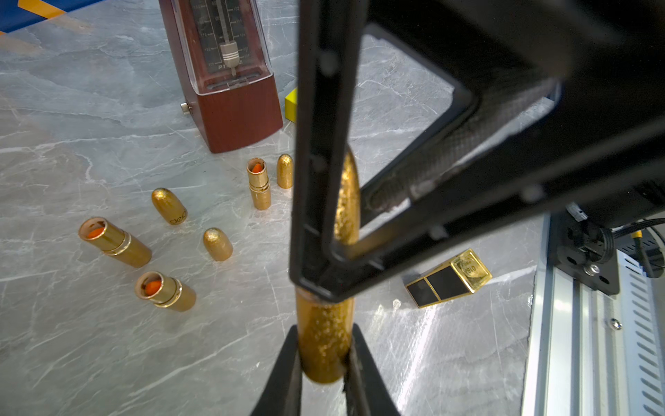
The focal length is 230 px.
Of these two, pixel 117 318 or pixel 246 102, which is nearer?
pixel 117 318

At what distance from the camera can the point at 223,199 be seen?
243mm

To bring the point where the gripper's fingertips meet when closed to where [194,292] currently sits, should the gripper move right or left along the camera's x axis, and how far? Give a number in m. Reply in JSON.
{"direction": "left", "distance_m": 0.111}

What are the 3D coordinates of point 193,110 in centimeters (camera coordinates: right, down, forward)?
(-14.5, -9.6, 25.7)

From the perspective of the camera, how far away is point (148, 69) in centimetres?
31.4

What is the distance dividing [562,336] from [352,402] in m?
0.29

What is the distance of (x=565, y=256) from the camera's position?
0.26m

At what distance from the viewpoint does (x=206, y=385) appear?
0.17 meters

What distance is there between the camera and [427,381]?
19.4 cm

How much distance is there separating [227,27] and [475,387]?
0.36 meters

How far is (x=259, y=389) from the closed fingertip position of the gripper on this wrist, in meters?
0.12

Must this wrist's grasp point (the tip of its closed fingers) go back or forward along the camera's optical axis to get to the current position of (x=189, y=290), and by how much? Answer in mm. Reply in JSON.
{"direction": "forward", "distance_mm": 91}

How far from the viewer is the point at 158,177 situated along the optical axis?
244 millimetres

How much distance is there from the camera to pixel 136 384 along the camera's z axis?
16.7cm

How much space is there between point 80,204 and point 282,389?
0.27 meters

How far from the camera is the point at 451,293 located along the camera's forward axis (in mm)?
175

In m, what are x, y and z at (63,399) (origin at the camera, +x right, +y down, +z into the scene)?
(-0.178, 0.125, 0.158)

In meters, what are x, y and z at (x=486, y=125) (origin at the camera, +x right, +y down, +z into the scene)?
(0.047, -0.021, 0.068)

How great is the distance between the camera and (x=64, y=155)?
0.788 feet

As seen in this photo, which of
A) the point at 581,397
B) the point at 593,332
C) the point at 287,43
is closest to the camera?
the point at 581,397

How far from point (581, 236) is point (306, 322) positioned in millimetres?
362

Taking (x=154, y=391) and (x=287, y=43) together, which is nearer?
(x=154, y=391)

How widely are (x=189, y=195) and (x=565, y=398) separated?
0.39 metres

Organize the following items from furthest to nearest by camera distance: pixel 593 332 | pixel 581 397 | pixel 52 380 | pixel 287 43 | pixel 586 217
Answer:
pixel 287 43 → pixel 586 217 → pixel 593 332 → pixel 581 397 → pixel 52 380

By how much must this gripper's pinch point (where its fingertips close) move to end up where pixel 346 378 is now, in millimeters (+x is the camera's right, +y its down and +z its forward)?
(6, -4, -29)

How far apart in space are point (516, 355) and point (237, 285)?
0.858ft

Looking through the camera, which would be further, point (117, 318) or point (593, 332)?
point (593, 332)
